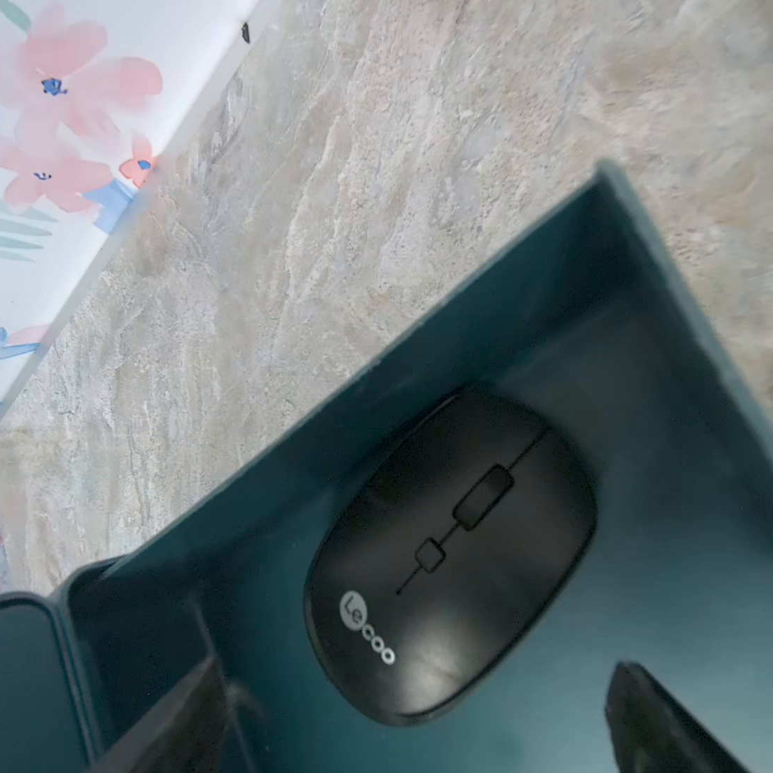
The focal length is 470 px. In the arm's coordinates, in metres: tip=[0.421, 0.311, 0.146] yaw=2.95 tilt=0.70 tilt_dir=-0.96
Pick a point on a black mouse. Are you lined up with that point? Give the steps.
Black mouse: pixel (450, 551)
Going straight down, the gripper lands at: (498, 628)
Gap right in the picture ≈ -0.014 m
Gap up in the picture ≈ 0.018 m
Picture right, in the arm's axes = (cos(yaw), sin(yaw)) = (cos(2.95), sin(2.95)) = (-0.982, 0.190)
Picture up, in the arm's axes = (-sin(yaw), cos(yaw)) = (-0.190, -0.982)
Move = gap right × picture right + gap up × picture up = -0.014 × (-0.982, 0.190) + 0.018 × (-0.190, -0.982) = (0.010, -0.020) m
Target = tip + move = (0.421, 0.311) + (0.010, -0.020) = (0.431, 0.291) m
Length of the move = √(0.010² + (-0.020)²) = 0.022 m
Lined up (within 0.02 m)? 0.022 ≥ 0.02, so no
